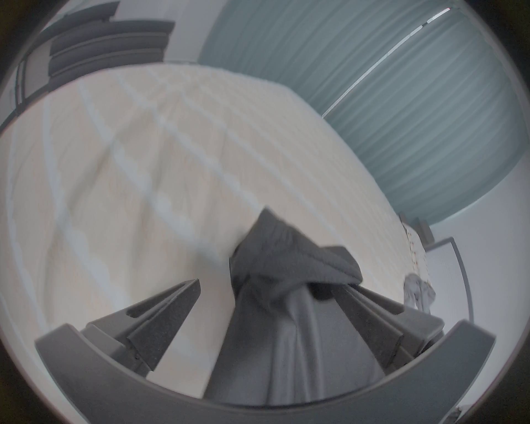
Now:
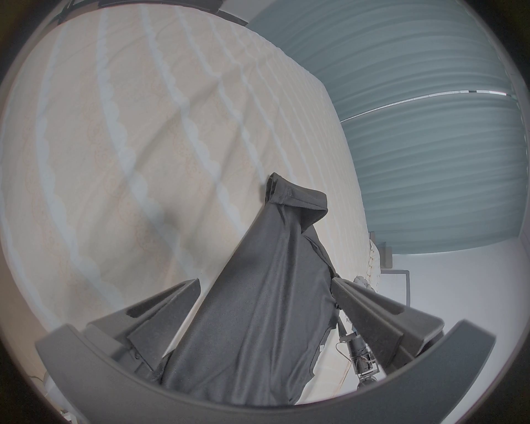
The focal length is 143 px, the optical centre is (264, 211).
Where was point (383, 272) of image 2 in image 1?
[427, 250]
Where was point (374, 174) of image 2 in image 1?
[379, 153]
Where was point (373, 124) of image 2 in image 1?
[355, 104]
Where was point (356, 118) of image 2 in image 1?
[335, 105]
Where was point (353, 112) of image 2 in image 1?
[330, 101]
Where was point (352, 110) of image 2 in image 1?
[328, 99]
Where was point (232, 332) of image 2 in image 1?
out of view
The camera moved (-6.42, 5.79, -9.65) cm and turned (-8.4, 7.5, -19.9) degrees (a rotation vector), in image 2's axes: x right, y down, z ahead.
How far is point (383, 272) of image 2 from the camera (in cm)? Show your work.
In image 1: (427, 250)
Lens distortion: too large to triangulate
Depth by eye ≈ 126.1 cm
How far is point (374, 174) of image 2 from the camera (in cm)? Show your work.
In image 1: (379, 153)
Lens distortion: too large to triangulate
Depth by eye ≈ 117.4 cm
